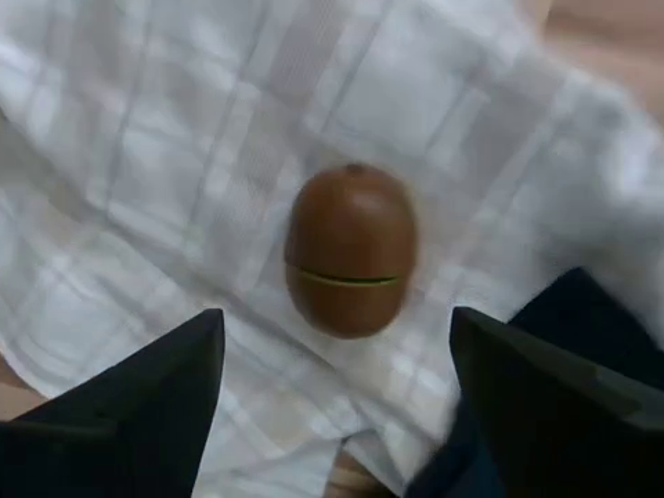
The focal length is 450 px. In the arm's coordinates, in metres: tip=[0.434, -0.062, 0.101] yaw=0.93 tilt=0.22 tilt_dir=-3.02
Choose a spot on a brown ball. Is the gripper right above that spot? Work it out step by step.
Brown ball: at (352, 241)
Where the gripper would land: (351, 276)
Offset right in the image: about 0.000 m
Offset up in the image: about 0.011 m
Image right, in the arm's axes = (cos(yaw), sin(yaw)) = (cos(0.93), sin(0.93)) = (0.598, 0.802)
Image up, in the arm's axes = (-sin(yaw), cos(yaw)) = (-0.802, 0.598)
Move = offset right * image right + offset up * image up = 0.000 * (0.598, 0.802) + 0.011 * (-0.802, 0.598) = (-0.009, 0.007) m
Goal = tip + move = (0.434, -0.062) + (-0.009, 0.007) = (0.425, -0.055) m
Distance to move = sqrt((-0.009)^2 + 0.007^2) = 0.011 m
Lined up (within 0.02 m)? 0.011 < 0.02, so yes
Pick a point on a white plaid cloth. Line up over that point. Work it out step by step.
White plaid cloth: at (93, 139)
Where the gripper would land: (351, 276)
Offset right in the image: about -0.111 m
Offset up in the image: about 0.047 m
Image right, in the arm's axes = (cos(yaw), sin(yaw)) = (cos(0.93), sin(0.93)) = (0.598, 0.802)
Image up, in the arm's axes = (-sin(yaw), cos(yaw)) = (-0.802, 0.598)
Move = offset right * image right + offset up * image up = -0.111 * (0.598, 0.802) + 0.047 * (-0.802, 0.598) = (-0.104, -0.061) m
Goal = tip + move = (0.434, -0.062) + (-0.104, -0.061) = (0.330, -0.123) m
Distance to move = sqrt((-0.104)^2 + (-0.061)^2) = 0.121 m
Already lined up (within 0.02 m)? 0.121 >= 0.02, so no
